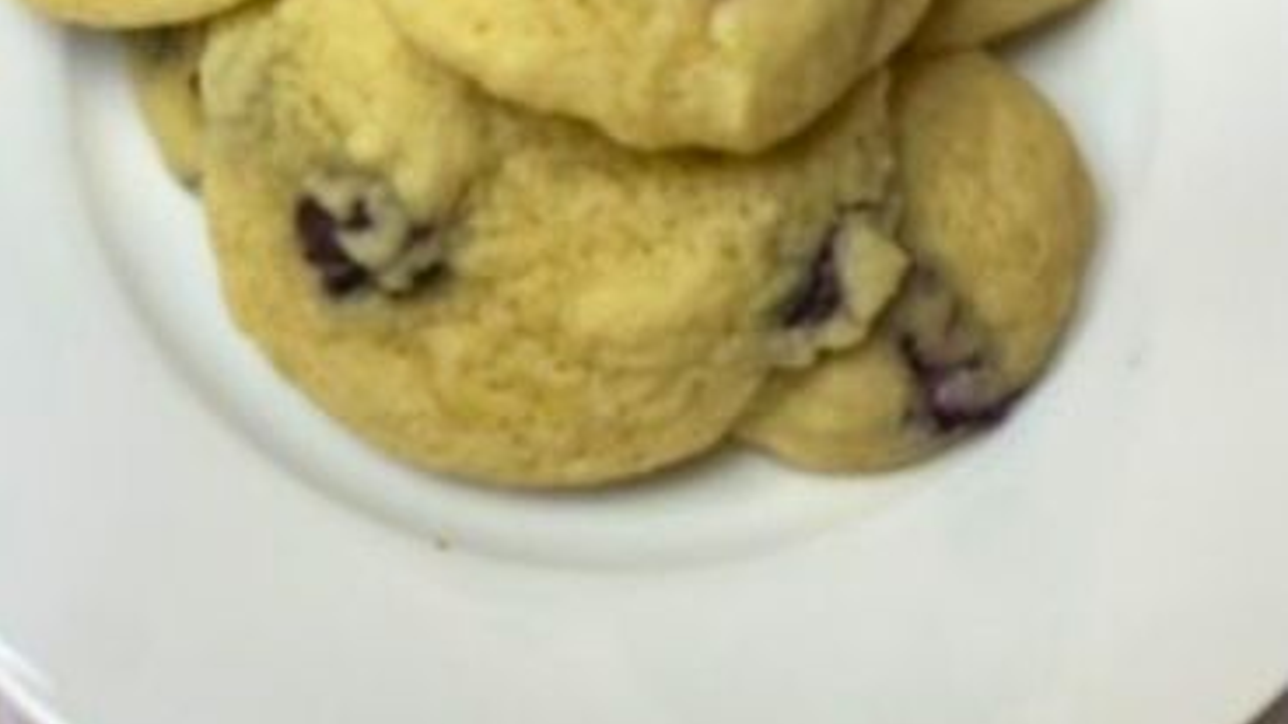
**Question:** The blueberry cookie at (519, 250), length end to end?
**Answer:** 7.2 cm

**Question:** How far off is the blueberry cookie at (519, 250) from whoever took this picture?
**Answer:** 38.3 cm

